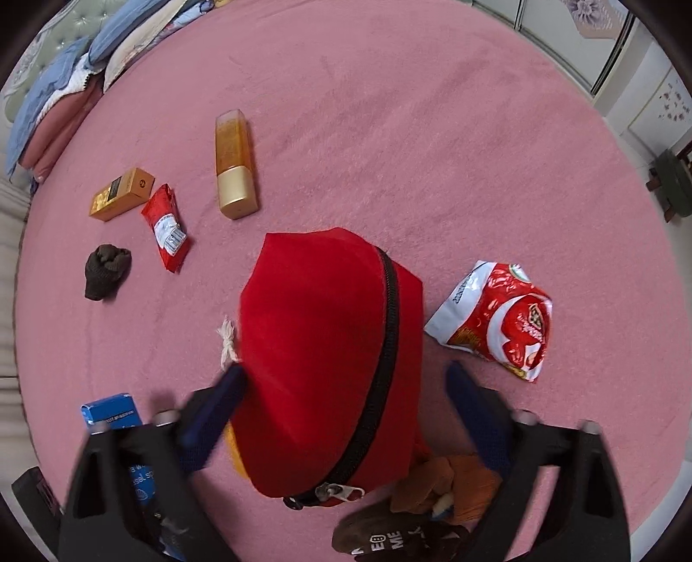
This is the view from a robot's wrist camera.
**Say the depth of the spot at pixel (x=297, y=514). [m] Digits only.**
0.162

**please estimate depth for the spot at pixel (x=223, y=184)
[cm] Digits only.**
19.5

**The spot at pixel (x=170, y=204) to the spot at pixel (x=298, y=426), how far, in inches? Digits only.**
9.9

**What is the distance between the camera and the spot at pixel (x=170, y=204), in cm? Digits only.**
21.9

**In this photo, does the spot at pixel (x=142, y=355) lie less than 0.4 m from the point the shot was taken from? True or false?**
True.

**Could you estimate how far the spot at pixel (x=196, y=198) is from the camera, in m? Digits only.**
0.228

